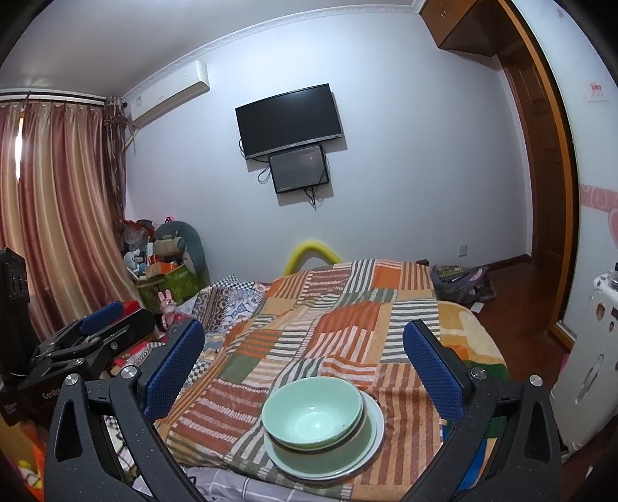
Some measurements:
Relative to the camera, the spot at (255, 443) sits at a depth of 31.7 cm.
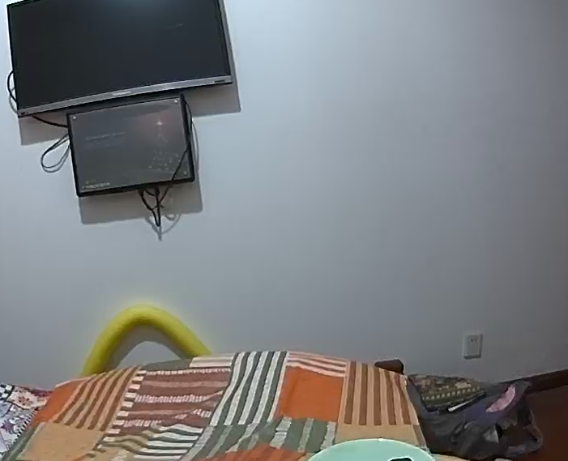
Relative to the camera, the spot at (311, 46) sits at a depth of 170.4 cm.
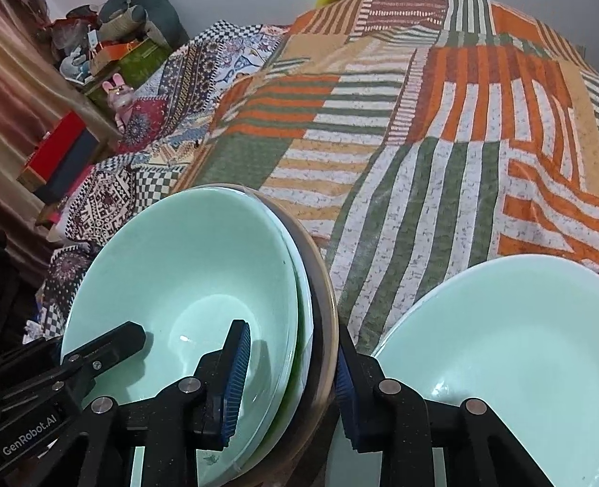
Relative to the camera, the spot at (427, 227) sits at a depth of 16.4 cm.
